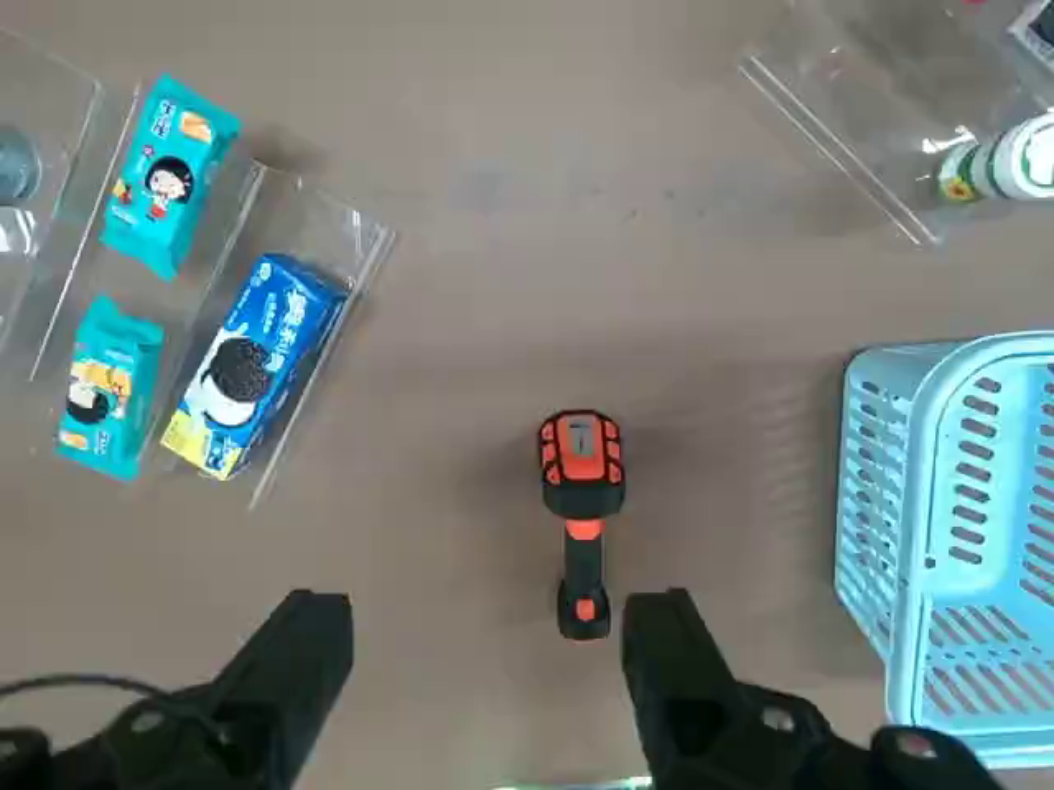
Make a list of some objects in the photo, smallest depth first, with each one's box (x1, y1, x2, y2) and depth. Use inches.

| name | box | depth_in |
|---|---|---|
| teal snack package | [100, 76, 240, 280] | 16.4 |
| white green bottle | [937, 112, 1054, 202] | 16.9 |
| teal snack package | [56, 296, 165, 481] | 17.8 |
| blue Oreo cookie package | [161, 253, 347, 481] | 18.7 |
| red black barcode scanner | [539, 410, 626, 640] | 20.1 |
| clear plastic bin | [739, 0, 1047, 245] | 20.4 |
| clear plastic bin | [0, 30, 135, 379] | 20.8 |
| clear plastic bin | [13, 145, 394, 509] | 21.4 |
| light blue plastic basket | [835, 332, 1054, 769] | 23.9 |

